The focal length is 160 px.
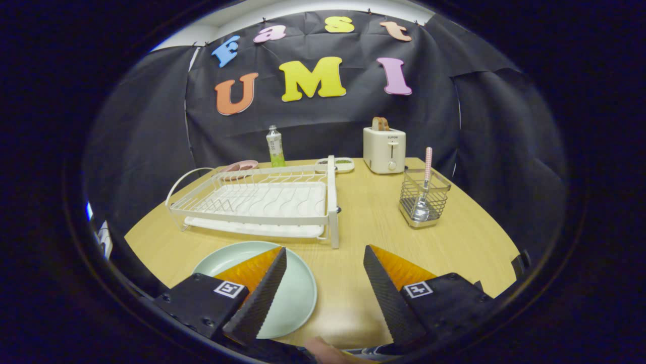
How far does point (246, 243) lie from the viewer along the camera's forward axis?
22.9cm

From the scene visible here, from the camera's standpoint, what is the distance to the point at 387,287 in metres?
0.078

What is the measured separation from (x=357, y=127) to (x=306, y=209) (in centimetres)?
61.8

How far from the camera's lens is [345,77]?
0.662m

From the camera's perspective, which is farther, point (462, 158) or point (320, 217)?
point (462, 158)

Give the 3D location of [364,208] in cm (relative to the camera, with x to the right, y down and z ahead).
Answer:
(8.6, 5.9, 37.4)

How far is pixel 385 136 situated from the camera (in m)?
0.481

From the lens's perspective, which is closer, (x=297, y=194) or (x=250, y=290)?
(x=250, y=290)

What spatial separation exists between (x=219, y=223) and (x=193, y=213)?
0.070 metres

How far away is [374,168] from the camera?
55.2 centimetres

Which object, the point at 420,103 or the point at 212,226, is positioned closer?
the point at 212,226

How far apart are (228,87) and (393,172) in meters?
1.061

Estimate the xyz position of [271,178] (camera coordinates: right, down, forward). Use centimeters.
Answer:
(-20.7, -3.3, 57.3)

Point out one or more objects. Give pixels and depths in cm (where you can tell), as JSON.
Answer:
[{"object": "cream toaster", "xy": [384, 149], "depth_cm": 50.3}, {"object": "wire basket", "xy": [423, 197]}, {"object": "white dish rack", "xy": [263, 201], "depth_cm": 40.5}, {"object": "pale green plate", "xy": [295, 293], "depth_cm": 16.2}, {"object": "wooden table", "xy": [453, 242], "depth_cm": 21.6}, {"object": "green bottle", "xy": [274, 146], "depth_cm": 58.5}]

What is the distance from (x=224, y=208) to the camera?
1.224 ft

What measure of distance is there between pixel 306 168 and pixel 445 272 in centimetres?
43.0

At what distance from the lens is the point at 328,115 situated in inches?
30.16

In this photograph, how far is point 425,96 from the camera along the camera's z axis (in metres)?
0.650
